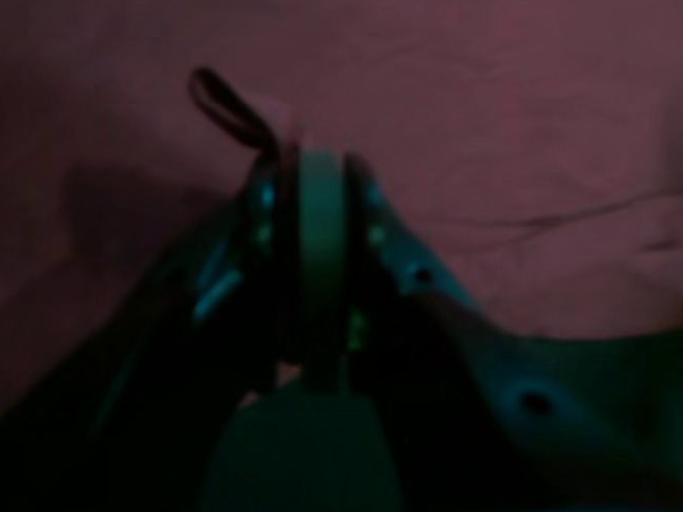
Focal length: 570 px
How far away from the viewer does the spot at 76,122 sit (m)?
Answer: 0.153 meters.
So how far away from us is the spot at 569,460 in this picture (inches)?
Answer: 2.3 inches.
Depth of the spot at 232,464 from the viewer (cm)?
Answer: 18.4 centimeters.
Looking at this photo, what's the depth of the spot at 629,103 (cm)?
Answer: 35.3 centimeters.
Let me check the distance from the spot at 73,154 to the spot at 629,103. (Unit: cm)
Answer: 32.9 centimeters.
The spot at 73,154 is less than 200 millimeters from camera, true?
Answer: Yes.
